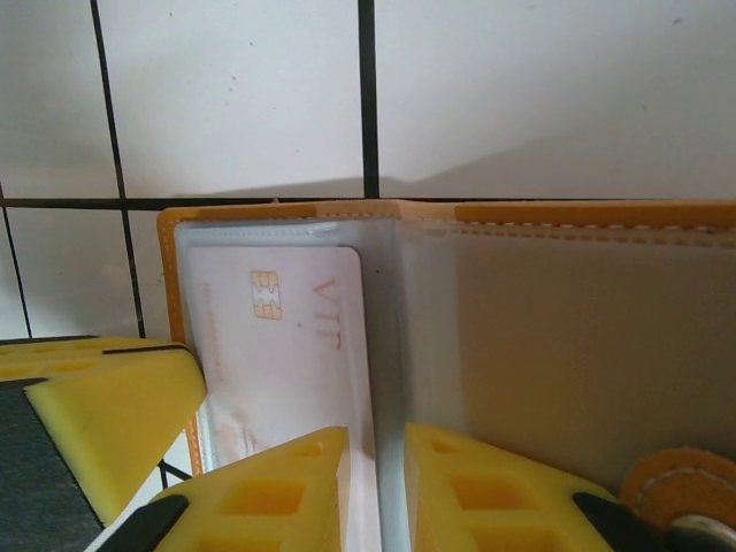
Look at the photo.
depth of the surface at column 589, row 198 = 3 inches
depth of the surface at column 493, row 480 = 3 inches
depth of the surface at column 516, row 51 = 3 inches
depth of the surface at column 580, row 163 = 3 inches
